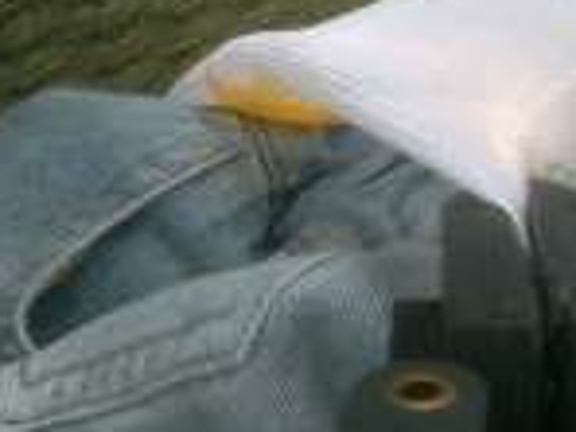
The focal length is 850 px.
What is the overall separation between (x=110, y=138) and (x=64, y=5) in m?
0.11

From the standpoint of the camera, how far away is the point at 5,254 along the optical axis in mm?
170

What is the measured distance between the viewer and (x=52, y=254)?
16.7 cm

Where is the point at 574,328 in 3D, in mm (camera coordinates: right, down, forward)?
(26, 10, 75)

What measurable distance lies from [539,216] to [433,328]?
26 millimetres

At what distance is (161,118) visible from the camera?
175 mm

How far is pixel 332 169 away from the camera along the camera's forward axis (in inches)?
6.56

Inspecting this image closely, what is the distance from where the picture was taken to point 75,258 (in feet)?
0.55

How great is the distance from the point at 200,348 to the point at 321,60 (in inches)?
2.60

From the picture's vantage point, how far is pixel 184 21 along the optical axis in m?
0.29

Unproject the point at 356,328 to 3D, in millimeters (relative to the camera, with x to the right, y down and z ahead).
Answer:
(9, 14, 105)

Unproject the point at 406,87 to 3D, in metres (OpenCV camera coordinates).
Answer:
(0.022, -0.024, 0.153)

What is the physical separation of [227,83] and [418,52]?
3.9 cm

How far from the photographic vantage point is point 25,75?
0.27 meters

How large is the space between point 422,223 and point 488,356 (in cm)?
7.4

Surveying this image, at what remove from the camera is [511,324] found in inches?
2.98

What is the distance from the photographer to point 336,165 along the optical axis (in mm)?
167
